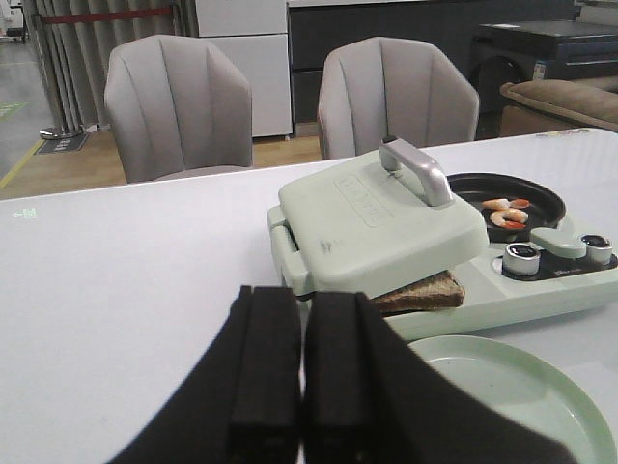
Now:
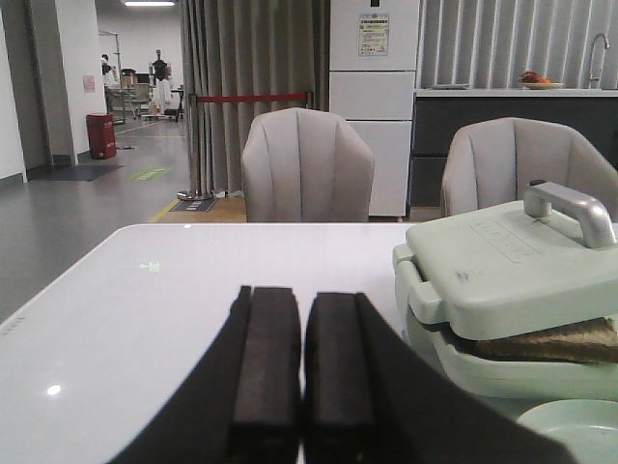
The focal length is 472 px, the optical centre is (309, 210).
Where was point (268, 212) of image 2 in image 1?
[146, 156]
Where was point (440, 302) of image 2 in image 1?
[307, 275]
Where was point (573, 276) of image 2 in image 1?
[416, 240]
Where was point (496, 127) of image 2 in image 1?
[364, 48]
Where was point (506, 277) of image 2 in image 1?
[362, 245]
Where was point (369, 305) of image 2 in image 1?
on the gripper
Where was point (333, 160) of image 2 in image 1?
[208, 92]
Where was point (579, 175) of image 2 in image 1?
[440, 92]
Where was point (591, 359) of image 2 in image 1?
[435, 306]
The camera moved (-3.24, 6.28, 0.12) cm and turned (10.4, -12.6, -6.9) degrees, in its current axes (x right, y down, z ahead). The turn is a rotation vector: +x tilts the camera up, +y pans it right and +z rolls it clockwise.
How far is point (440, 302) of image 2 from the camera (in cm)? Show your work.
Same point in image 1: (307, 275)
Lens distortion: small
With the camera's turn undone = (307, 275) rotated by (-10.4, 12.6, 6.9) degrees = (401, 374)
Disparity in y = 374 - 302 = 72 px
Pixels from centre = 374 - 210 = 164 px
Depth = (focal length * move down - pixels from centre * move ahead) / disparity = (472 * 6.28 - 164 * 0.12) / 72 = (2964.16 - 19.68) / 72 = 2944.48 / 72 = 40.9 cm
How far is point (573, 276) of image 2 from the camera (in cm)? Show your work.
Same point in image 1: (416, 240)
Lens distortion: small
With the camera's turn undone = (416, 240) rotated by (-10.4, 12.6, 6.9) degrees = (528, 355)
Disparity in y = 355 - 276 = 79 px
Pixels from centre = 355 - 210 = 145 px
Depth = (focal length * move down - pixels from centre * move ahead) / disparity = (472 * 6.28 - 145 * 0.12) / 79 = (2964.16 - 17.4) / 79 = 2946.76 / 79 = 37.3 cm
